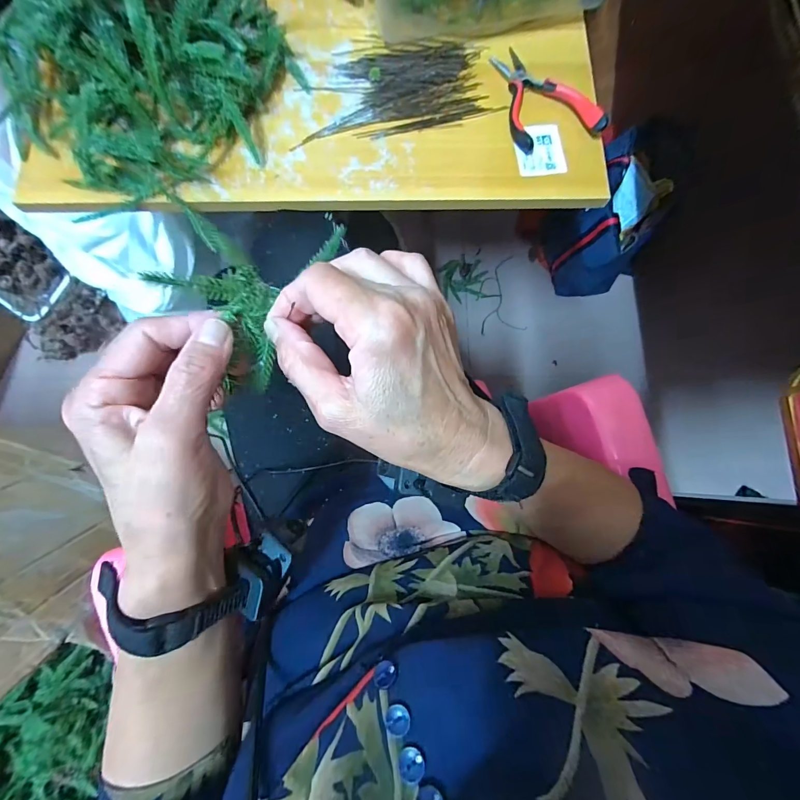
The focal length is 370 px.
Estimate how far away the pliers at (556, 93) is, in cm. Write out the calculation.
Edge pixels: (498, 59), (526, 155)
Real size across the view ≈ 10.5 cm
Apparent size = sqrt((526 - 498)^2 + (155 - 59)^2) = 100 px
Depth = focal length * real size / apparent size = 370 * 10.5 / 100 = 38.9 cm
